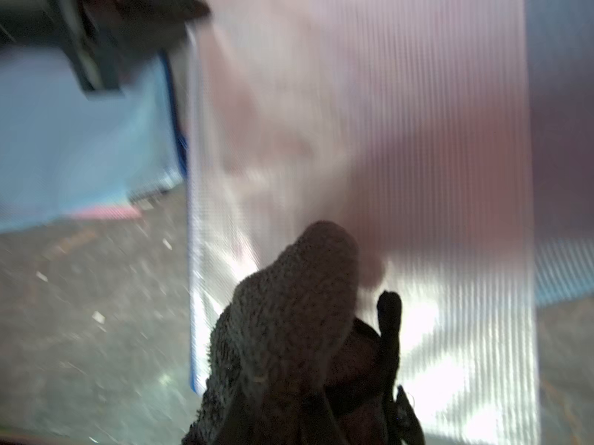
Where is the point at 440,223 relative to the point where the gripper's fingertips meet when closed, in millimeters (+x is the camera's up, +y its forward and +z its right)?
(49, 81, 102)

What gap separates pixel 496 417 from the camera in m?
0.173

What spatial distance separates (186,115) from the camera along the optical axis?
0.206 metres

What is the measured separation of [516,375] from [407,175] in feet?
0.453

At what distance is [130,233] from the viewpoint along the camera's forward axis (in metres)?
0.222

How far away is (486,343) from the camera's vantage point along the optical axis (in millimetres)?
173

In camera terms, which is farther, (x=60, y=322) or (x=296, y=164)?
(x=60, y=322)

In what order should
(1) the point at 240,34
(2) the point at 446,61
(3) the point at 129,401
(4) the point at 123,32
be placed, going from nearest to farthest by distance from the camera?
(4) the point at 123,32 < (2) the point at 446,61 < (1) the point at 240,34 < (3) the point at 129,401

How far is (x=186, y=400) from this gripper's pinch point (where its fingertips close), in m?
0.179

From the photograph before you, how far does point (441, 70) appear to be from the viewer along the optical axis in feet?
0.571

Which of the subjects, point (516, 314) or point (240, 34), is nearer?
point (516, 314)

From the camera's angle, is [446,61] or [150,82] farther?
[150,82]

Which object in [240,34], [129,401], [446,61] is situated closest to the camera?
[446,61]

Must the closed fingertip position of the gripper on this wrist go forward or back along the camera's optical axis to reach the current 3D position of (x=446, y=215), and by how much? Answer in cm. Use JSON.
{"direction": "forward", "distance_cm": 8.0}

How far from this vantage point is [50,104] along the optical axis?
0.755ft

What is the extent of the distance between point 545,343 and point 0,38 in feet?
1.228

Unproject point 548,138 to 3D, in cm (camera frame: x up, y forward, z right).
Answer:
(4.9, 16.5, 15.5)

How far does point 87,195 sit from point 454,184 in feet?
1.030

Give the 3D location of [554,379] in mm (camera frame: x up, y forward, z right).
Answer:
(-91, 168, 160)

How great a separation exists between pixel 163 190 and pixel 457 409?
27.1cm

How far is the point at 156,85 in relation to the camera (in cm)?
21.0

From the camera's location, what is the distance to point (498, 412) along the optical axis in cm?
17.3

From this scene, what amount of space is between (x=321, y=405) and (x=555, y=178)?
19.4 centimetres

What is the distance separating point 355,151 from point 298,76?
69 mm

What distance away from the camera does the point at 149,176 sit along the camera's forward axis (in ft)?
0.706

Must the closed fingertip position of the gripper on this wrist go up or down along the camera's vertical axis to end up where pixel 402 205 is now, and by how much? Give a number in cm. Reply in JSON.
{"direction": "up", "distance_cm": 6.1}

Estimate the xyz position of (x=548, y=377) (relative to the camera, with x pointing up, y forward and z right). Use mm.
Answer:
(-91, 168, 157)
